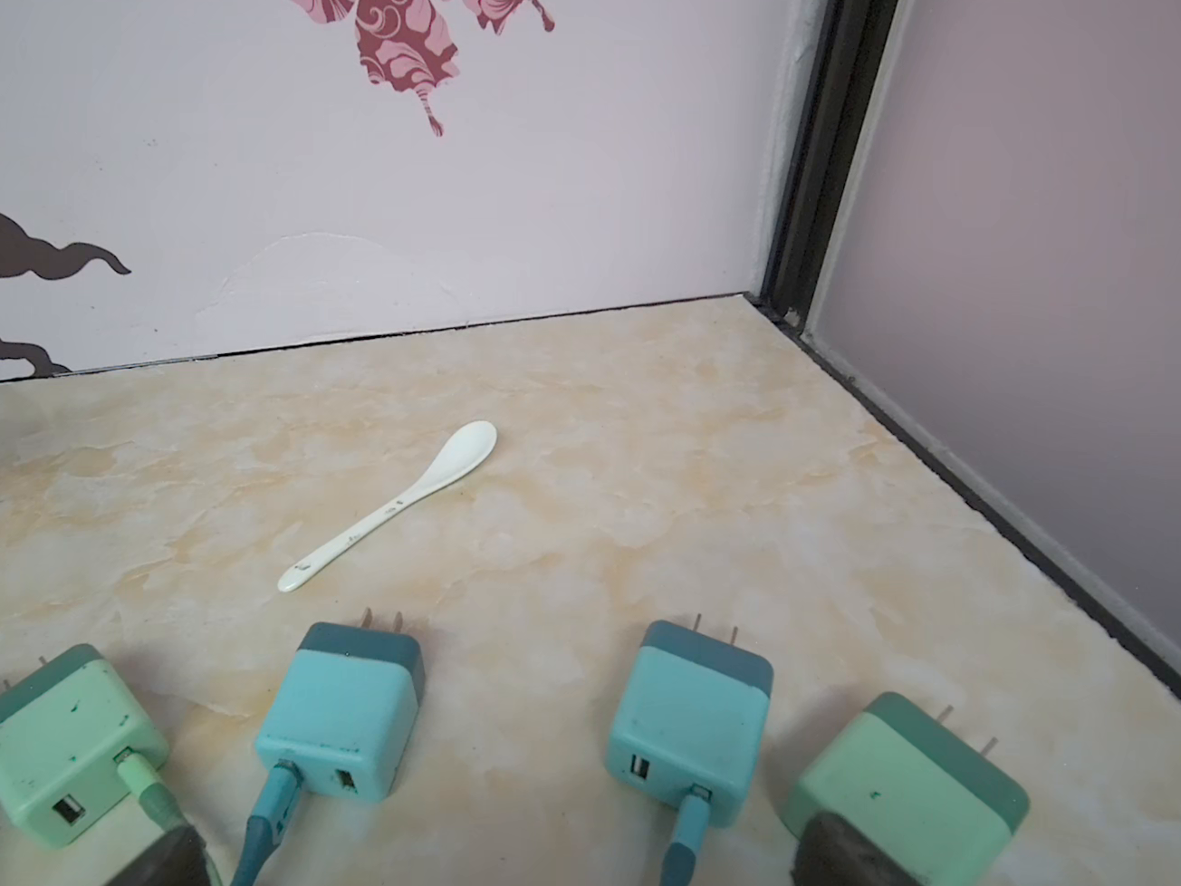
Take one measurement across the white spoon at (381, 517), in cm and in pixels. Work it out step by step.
True span ≈ 12.1 cm
Opposite edges: (299, 586), (494, 426)
Span in pixels = √((494 - 299)² + (586 - 426)²) = 252 px
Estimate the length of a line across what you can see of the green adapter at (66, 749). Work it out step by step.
True span ≈ 4.9 cm
Opposite edges: (19, 684), (109, 809)
Span in pixels = √((109 - 19)² + (809 - 684)²) = 154 px
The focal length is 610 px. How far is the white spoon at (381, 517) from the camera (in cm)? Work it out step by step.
Distance = focal length · true span / span in pixels = 610 · 12.1 / 252 = 29.3 cm
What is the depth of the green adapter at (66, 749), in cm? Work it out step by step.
Distance = focal length · true span / span in pixels = 610 · 4.9 / 154 = 19.4 cm
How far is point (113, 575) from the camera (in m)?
0.270
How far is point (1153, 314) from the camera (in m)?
0.262
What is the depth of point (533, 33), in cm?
39.2
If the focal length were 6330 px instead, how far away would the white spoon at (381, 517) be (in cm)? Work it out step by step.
Distance = focal length · true span / span in pixels = 6330 · 12.1 / 252 = 303.9 cm
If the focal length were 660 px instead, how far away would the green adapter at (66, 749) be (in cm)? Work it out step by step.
Distance = focal length · true span / span in pixels = 660 · 4.9 / 154 = 21.0 cm
